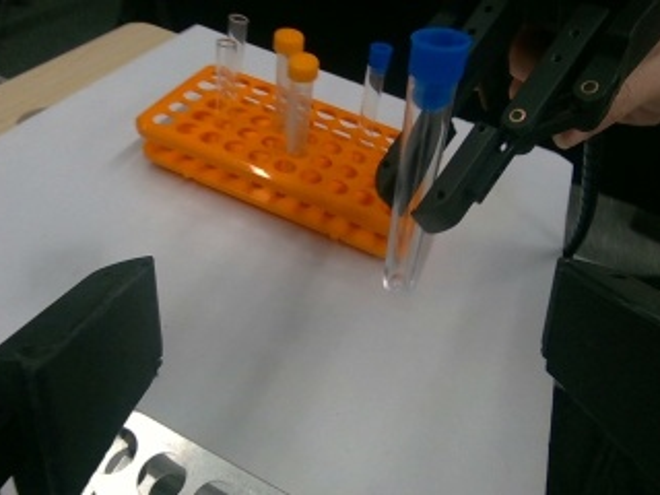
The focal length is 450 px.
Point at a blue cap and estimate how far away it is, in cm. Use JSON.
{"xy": [444, 38], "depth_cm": 13.4}
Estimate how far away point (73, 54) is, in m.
0.539
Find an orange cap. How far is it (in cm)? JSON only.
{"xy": [287, 44], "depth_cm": 31.6}
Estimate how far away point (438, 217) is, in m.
0.152
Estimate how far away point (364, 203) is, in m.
0.346
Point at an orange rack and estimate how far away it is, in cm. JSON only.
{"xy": [215, 141], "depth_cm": 37.0}
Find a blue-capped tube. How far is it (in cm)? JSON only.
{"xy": [440, 83], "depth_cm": 12.6}
